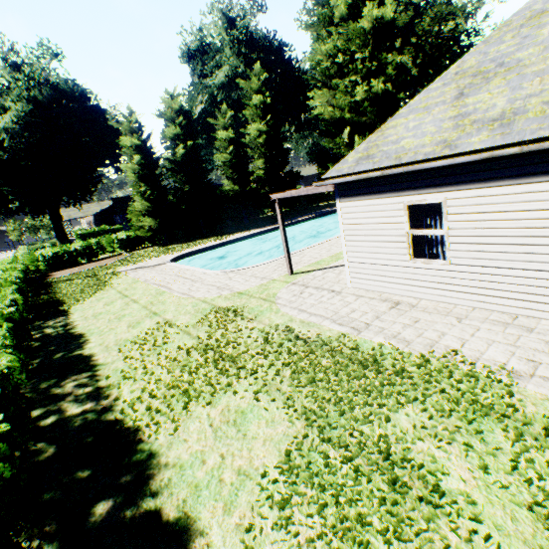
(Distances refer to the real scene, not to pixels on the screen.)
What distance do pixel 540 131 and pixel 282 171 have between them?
36040 millimetres

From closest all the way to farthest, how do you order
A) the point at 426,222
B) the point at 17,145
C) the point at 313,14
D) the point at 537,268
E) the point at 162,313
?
1. the point at 537,268
2. the point at 426,222
3. the point at 162,313
4. the point at 17,145
5. the point at 313,14

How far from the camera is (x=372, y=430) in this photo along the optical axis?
14.8 feet

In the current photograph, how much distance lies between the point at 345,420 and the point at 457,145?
572cm

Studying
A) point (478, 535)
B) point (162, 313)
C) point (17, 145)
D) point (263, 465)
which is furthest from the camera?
point (17, 145)

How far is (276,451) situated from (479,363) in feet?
12.1

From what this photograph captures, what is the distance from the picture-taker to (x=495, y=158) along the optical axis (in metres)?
5.77

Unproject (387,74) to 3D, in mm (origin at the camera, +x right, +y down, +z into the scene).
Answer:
(10880, -19331, 29948)

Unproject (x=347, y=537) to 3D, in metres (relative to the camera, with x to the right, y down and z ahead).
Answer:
(0.73, 2.61, 3.28)

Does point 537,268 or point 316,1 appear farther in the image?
point 316,1

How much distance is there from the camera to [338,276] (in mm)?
11290

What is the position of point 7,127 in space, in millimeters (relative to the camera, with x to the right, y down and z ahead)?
(-28403, -15666, 33120)

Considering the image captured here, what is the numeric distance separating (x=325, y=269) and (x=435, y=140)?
21.1 feet

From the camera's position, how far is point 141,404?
20.2 ft

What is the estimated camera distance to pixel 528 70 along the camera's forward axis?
20.6ft

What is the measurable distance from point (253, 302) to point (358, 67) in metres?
30.5

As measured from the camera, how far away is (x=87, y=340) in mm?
9922

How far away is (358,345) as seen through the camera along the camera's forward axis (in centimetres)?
669

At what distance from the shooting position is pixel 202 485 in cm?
420

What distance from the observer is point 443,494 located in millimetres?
3518

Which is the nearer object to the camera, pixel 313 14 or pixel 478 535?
pixel 478 535

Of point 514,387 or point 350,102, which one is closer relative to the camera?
point 514,387

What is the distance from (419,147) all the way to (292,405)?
241 inches
